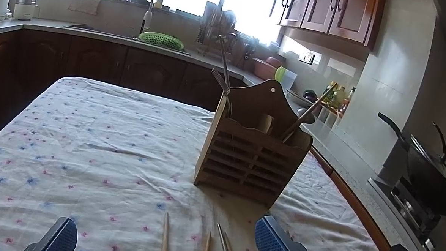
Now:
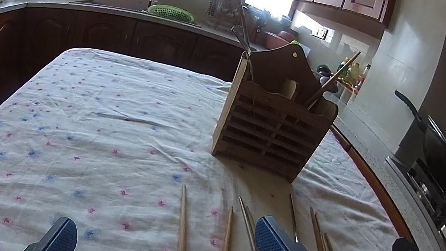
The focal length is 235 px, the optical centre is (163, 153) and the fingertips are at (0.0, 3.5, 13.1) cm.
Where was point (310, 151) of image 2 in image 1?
[286, 180]
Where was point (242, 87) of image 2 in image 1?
[221, 124]
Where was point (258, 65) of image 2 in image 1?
[238, 100]
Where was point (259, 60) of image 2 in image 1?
[239, 96]
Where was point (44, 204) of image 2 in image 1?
[42, 227]
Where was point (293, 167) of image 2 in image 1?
[271, 195]
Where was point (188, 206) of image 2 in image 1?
[170, 231]
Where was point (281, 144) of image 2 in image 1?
[258, 174]
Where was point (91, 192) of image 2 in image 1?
[84, 218]
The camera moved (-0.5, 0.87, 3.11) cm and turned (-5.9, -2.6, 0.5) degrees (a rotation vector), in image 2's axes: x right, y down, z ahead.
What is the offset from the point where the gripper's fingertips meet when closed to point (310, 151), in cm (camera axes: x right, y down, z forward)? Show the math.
Match in image 1: (286, 180)
Lens distortion: too large to triangulate
Depth by eye ~ 28.9 cm
Right of the camera ~ 21.0 cm
Down from the camera ~ -0.2 cm
From the fingertips = (right, down, depth) - fingertips = (21.0, -0.2, 28.9) - (0.0, 3.5, 13.1) = (21.0, -3.7, 15.8) cm
Would closing now pinch that exact spot? no
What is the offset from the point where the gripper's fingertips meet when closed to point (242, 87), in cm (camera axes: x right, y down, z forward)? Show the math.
Match in image 1: (221, 124)
Lens distortion: too large to triangulate
Depth by eye ~ 26.4 cm
Right of the camera ~ 9.5 cm
Down from the camera ~ -8.0 cm
From the fingertips = (right, down, depth) - fingertips = (9.5, -8.0, 26.4) - (0.0, 3.5, 13.1) = (9.5, -11.5, 13.3) cm
Would closing now pinch that exact spot? no
